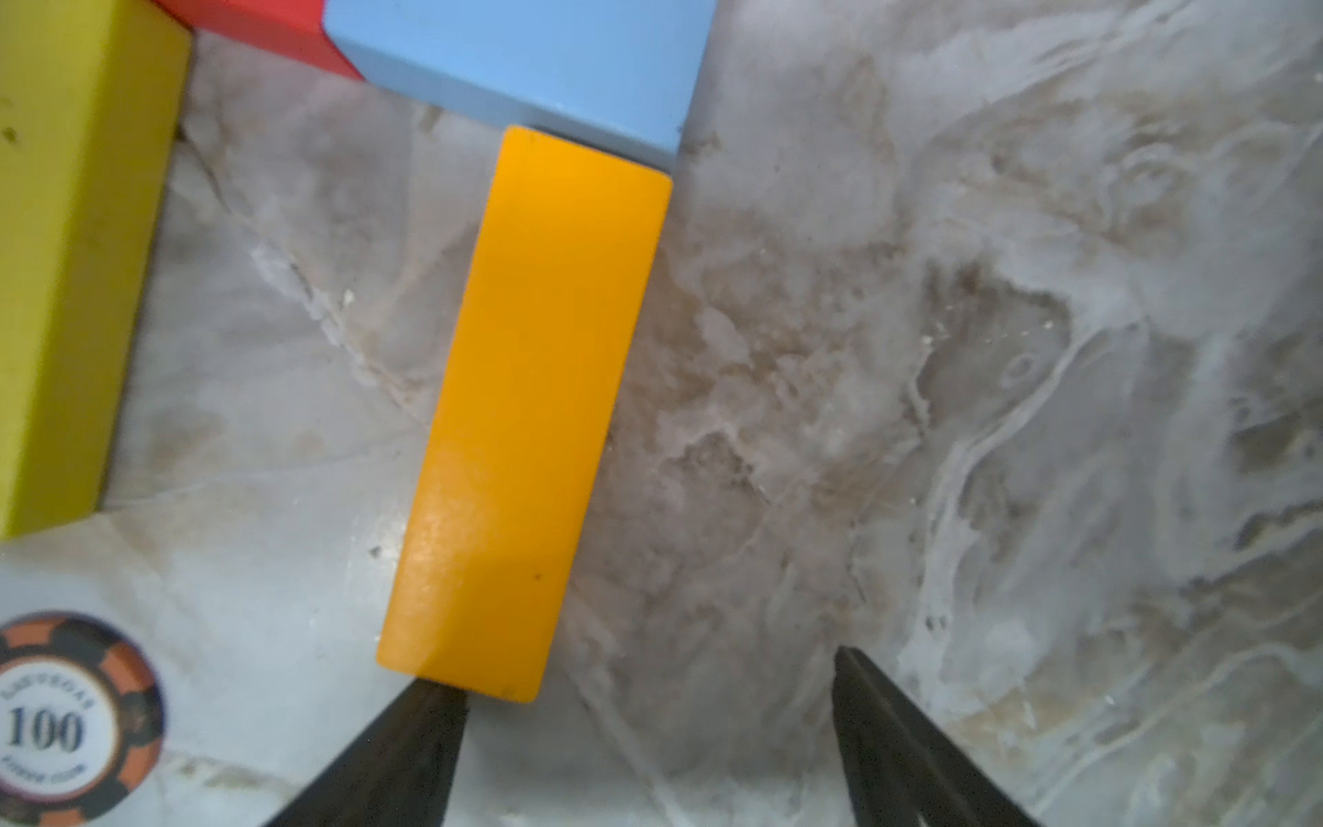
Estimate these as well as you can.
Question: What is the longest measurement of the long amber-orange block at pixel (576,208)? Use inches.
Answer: Looks like 3.5 inches.

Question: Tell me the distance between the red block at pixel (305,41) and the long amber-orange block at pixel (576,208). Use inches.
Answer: I get 2.1 inches.

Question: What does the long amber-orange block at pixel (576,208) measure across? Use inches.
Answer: Just about 1.1 inches.

